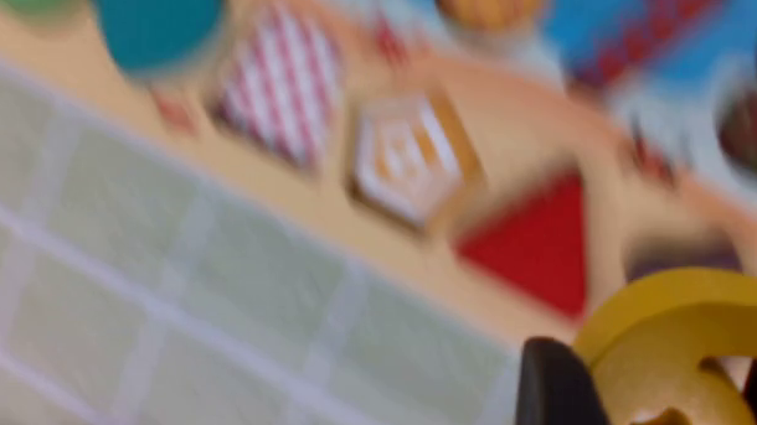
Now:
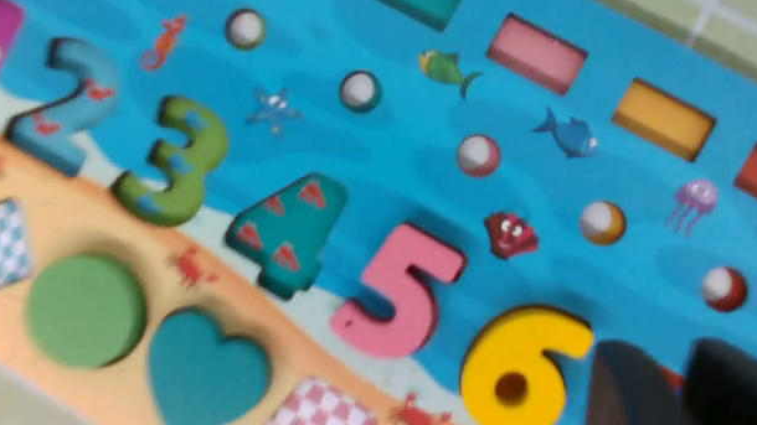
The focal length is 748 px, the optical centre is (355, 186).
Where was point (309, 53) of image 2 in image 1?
out of view
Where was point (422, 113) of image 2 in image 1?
out of view
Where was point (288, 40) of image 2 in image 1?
out of view
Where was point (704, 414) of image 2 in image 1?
on the gripper
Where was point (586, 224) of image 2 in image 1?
out of view
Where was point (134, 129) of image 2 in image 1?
out of view
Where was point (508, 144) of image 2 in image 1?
out of view
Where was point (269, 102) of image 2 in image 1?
out of view
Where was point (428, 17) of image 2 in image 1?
out of view
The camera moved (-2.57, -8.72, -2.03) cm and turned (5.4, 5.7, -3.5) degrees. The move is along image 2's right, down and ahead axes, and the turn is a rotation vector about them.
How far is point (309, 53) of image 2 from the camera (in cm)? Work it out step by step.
Same point in image 1: out of view, so can't triangulate
Depth by eye ≈ 23.6 cm
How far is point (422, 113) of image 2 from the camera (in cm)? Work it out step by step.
Same point in image 1: out of view, so can't triangulate
Depth by eye ≈ 23.2 cm
